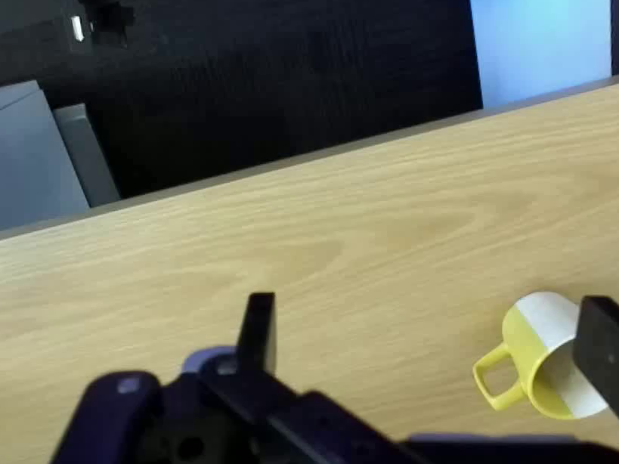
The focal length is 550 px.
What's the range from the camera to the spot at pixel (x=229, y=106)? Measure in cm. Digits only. 131.9
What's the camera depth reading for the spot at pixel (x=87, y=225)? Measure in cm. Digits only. 50.1
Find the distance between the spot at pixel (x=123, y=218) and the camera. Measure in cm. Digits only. 50.1
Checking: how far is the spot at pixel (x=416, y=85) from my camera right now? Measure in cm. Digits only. 133.8
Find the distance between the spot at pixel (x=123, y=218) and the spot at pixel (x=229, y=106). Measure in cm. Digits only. 86.6
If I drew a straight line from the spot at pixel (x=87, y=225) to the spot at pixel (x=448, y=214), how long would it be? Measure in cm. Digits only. 33.1
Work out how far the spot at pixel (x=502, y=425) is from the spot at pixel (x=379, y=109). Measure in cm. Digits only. 88.9
